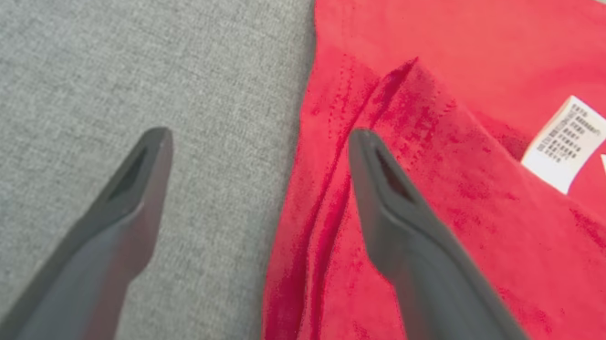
Query: depth from camera for the spot at pixel (26, 238)
Measure in centimeters. No need to be exact. Leave out the unit.
Result: 11
Query: In the actual world, the spot at pixel (26, 238) is how far from the spot at pixel (234, 2) (centimeters)? No need to be exact. Leave out the unit.
Result: 10
Query: Of the spot at pixel (334, 172) and the spot at pixel (173, 314), which has the smaller depth?
Result: spot at pixel (173, 314)
Query: Tell me which of the spot at pixel (567, 90) and the spot at pixel (286, 79) sits nearer to the lens.
Result: spot at pixel (286, 79)
Query: Work out how far the spot at pixel (234, 2) is from the camera's viewpoint. Measure in centimeters. No need to be exact. Leave out the unit.
Result: 15
Query: What's the distance to the spot at pixel (283, 308) from the camera position (centimeters)? No need to be exact. Leave out the unit.
Result: 13
Query: How far is the spot at pixel (173, 314) away from the spot at pixel (567, 90) (centimeters)? No need to be exact. Leave out the unit.
Result: 21
